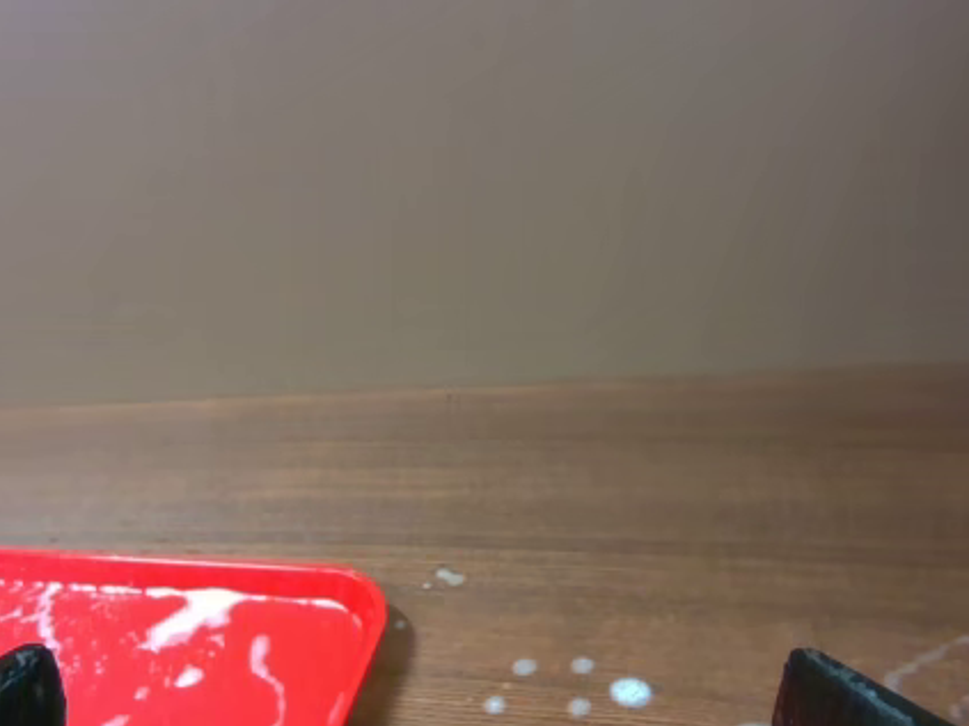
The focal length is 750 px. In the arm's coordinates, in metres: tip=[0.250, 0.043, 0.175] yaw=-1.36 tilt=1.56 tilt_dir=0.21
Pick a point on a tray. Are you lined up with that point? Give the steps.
Tray: at (152, 665)
Going straight down, the gripper lands: below the picture
Gap right in the picture ≈ -0.166 m
Gap up in the picture ≈ 0.213 m
Picture right, in the arm's axes = (cos(yaw), sin(yaw)) = (cos(-1.36), sin(-1.36)) = (0.209, -0.978)
Picture up, in the arm's axes = (-sin(yaw), cos(yaw)) = (0.978, 0.209)
Move = gap right * picture right + gap up * picture up = -0.166 * (0.209, -0.978) + 0.213 * (0.978, 0.209) = (0.174, 0.207) m
Target = tip + move = (0.250, 0.043) + (0.174, 0.207) = (0.424, 0.250) m
Distance to move = sqrt(0.174^2 + 0.207^2) = 0.270 m
Lined up (within 0.02 m)? 0.270 >= 0.02, so no
